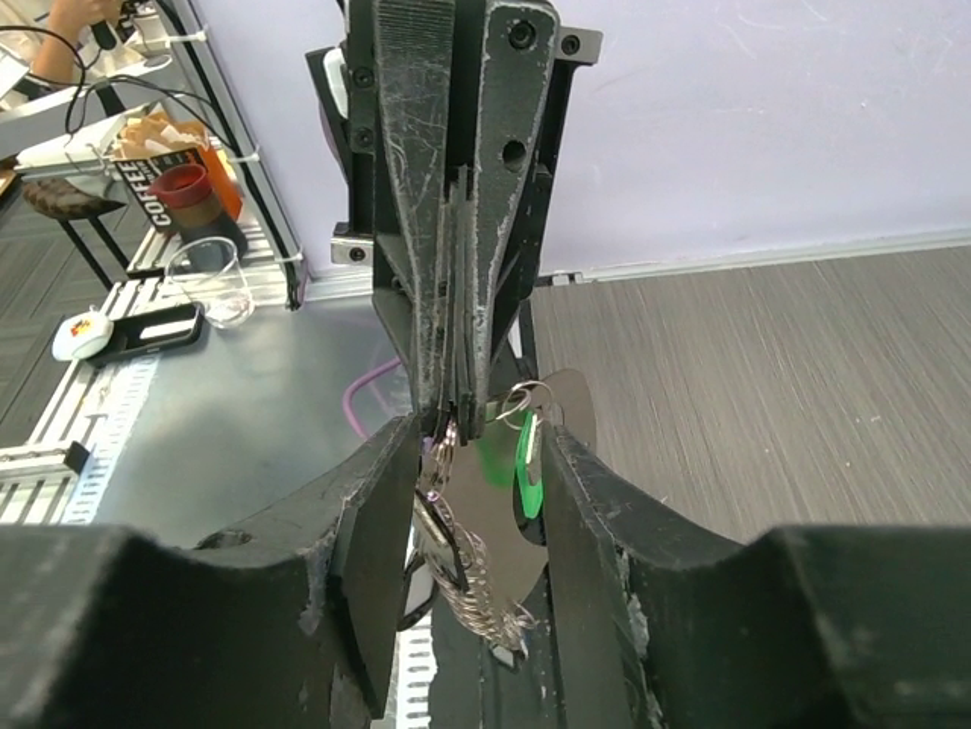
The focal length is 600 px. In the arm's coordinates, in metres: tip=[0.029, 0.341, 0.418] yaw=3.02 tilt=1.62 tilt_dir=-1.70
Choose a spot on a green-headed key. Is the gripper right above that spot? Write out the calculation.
Green-headed key: pixel (528, 474)
Spot straight below the gripper: (493, 515)
Offset right in the image ≈ 0.011 m
Offset up in the image ≈ 0.015 m
Image right, in the arm's axes = (cos(yaw), sin(yaw)) = (cos(3.02), sin(3.02)) = (-0.993, 0.121)
Image up, in the arm's axes = (-sin(yaw), cos(yaw)) = (-0.121, -0.993)
Move = offset right * image right + offset up * image up = 0.011 * (-0.993, 0.121) + 0.015 * (-0.121, -0.993) = (-0.013, -0.014) m
Goal = tip + move = (0.029, 0.341) + (-0.013, -0.014) = (0.016, 0.327) m
Length of the move = sqrt((-0.013)^2 + (-0.014)^2) = 0.019 m
Lined up (within 0.02 m)? 0.019 < 0.02, so yes
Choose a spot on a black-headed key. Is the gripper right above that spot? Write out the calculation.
Black-headed key: pixel (437, 524)
Spot straight below the gripper: (493, 515)
Offset right in the image ≈ -0.015 m
Offset up in the image ≈ -0.008 m
Image right, in the arm's axes = (cos(yaw), sin(yaw)) = (cos(3.02), sin(3.02)) = (-0.993, 0.121)
Image up, in the arm's axes = (-sin(yaw), cos(yaw)) = (-0.121, -0.993)
Move = offset right * image right + offset up * image up = -0.015 * (-0.993, 0.121) + (-0.008) * (-0.121, -0.993) = (0.016, 0.006) m
Goal = tip + move = (0.029, 0.341) + (0.016, 0.006) = (0.045, 0.347) m
Length of the move = sqrt(0.016^2 + 0.006^2) = 0.017 m
Lined up (within 0.02 m)? 0.017 < 0.02, so yes
